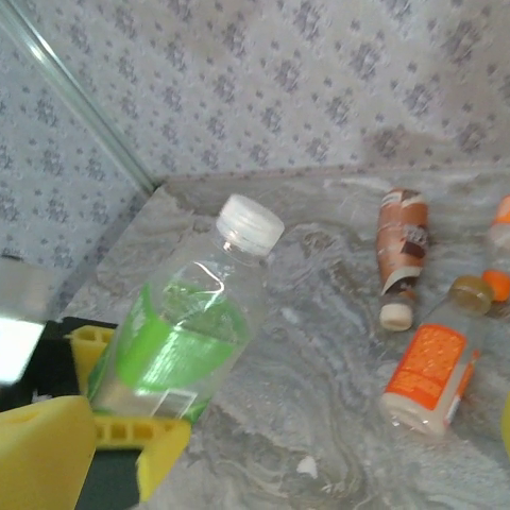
1. Does the white cap at column 248, row 225 need to move down or up in the image so that it reaches the bottle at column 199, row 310?
down
2. Quick question: does the white cap at column 248, row 225 need to move left to line up with the motionless gripper? Answer yes or no.
No
3. Looking at the picture, are the fingertips to the right or to the left of the bottle?
right
